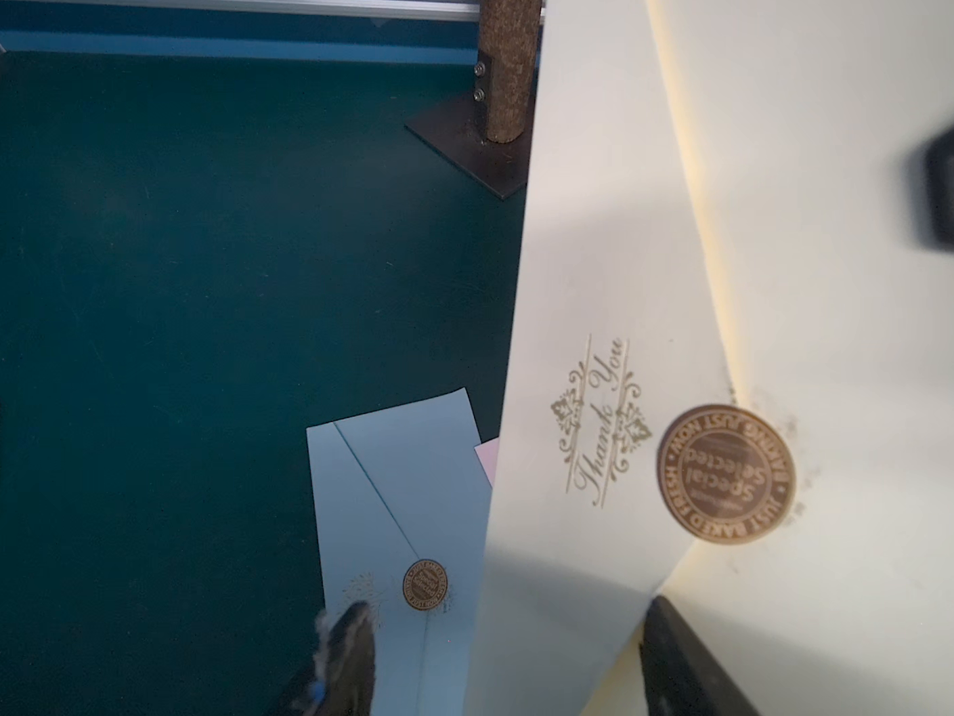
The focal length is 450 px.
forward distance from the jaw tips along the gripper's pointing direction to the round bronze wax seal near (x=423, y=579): 117 millimeters.
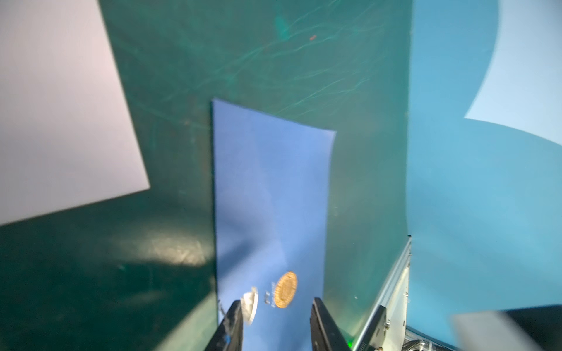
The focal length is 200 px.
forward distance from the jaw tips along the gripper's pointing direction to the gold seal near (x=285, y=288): 40 millimeters.
